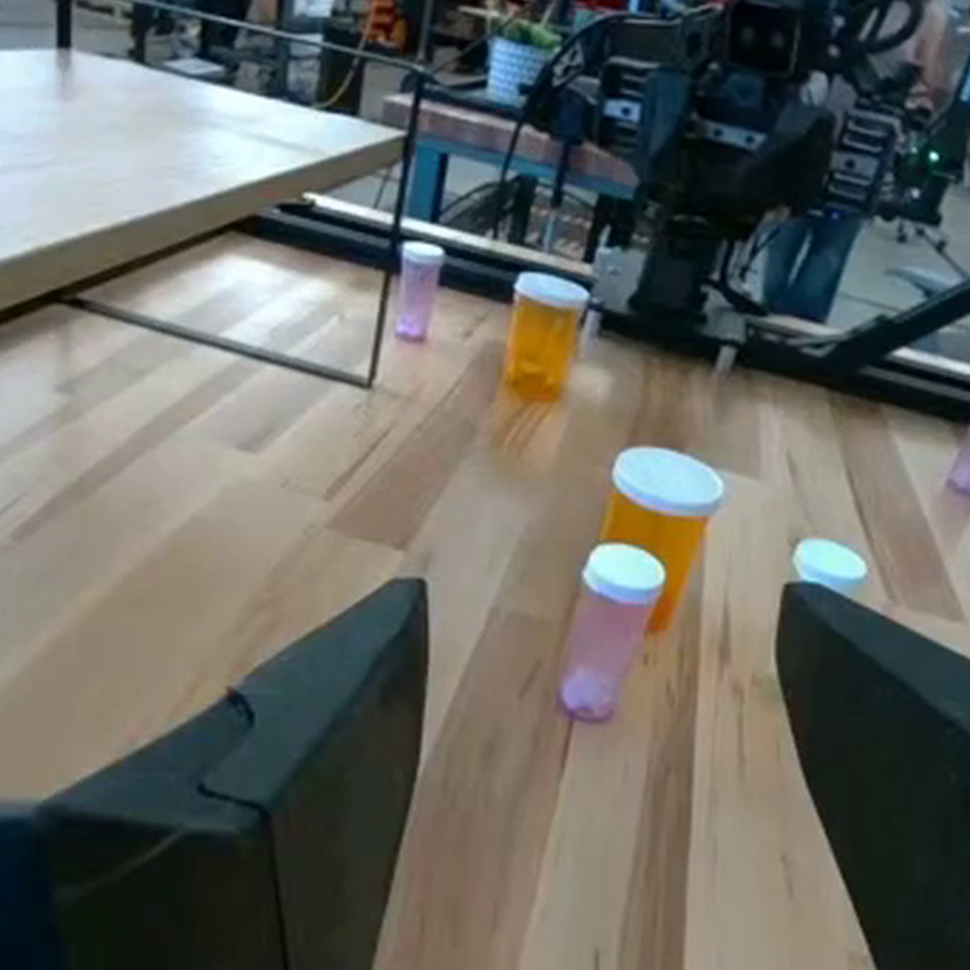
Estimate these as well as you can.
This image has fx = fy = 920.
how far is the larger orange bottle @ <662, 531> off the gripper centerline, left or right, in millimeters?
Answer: 36 millimeters right
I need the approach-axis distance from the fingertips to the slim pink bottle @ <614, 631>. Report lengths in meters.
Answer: 0.179 meters
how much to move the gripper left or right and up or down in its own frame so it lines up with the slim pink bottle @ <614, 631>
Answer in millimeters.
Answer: 15 millimeters right, then 103 millimeters down
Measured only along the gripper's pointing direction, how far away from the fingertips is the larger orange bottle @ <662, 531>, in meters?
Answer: 0.221 meters
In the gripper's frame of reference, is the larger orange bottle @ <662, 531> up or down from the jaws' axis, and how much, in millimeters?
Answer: 85 millimeters down
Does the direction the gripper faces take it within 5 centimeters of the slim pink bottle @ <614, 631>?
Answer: no
